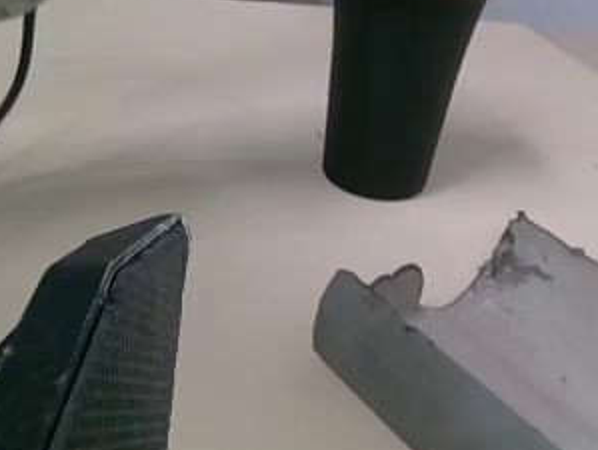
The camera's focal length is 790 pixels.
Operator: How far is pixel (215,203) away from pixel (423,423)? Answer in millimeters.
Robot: Approximately 172 mm.
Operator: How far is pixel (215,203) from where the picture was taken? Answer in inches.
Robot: It's about 15.3 in away.
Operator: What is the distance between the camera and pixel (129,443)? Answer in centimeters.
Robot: Roughly 7.7 cm from the viewpoint.
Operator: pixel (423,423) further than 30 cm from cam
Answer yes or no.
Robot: no
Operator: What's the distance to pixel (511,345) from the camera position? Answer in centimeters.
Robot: I'd estimate 31.5 cm.
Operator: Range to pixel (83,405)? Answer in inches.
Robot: That's 2.6 in.
